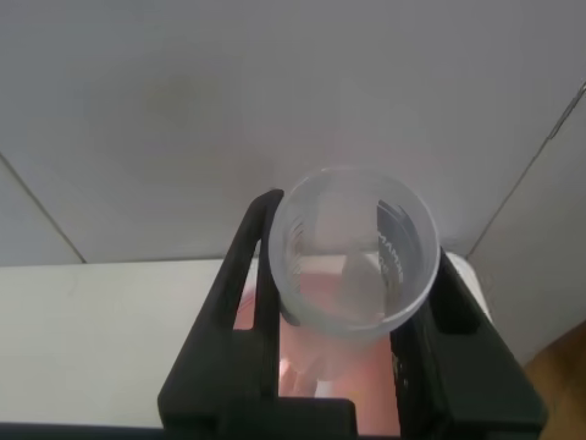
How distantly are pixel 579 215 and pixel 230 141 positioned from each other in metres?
0.356

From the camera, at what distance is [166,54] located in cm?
22.3

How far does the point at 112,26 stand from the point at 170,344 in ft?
0.817

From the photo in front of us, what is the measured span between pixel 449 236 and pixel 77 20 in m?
0.354

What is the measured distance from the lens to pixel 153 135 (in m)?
0.269

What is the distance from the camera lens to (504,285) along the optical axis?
51.1 centimetres

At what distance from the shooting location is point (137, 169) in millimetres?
293

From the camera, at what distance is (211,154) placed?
0.286 meters

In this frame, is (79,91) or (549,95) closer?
(79,91)

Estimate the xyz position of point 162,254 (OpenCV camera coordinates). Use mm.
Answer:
(-126, 34, 385)

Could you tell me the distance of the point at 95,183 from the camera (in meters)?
0.302

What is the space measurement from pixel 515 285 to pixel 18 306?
56.7 cm

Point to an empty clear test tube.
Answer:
[358, 264]

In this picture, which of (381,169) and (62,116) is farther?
(381,169)

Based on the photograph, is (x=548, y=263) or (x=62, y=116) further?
(x=548, y=263)

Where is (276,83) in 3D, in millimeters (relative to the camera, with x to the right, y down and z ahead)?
(-10, -83, 244)

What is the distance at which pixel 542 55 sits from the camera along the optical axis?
9.55 inches

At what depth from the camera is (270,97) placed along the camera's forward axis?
0.252 meters
